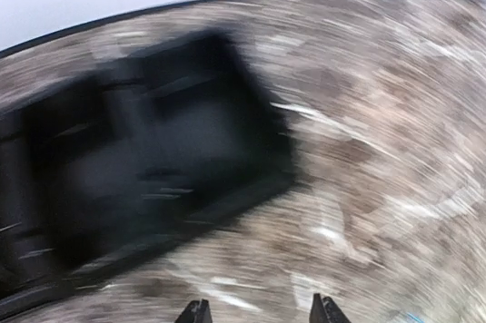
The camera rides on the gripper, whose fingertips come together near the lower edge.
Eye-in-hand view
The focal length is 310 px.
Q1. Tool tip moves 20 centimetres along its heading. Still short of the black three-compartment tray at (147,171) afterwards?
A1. No

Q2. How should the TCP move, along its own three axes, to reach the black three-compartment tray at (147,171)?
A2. 3.3 inches to the left, 0.9 inches down and 5.4 inches forward.

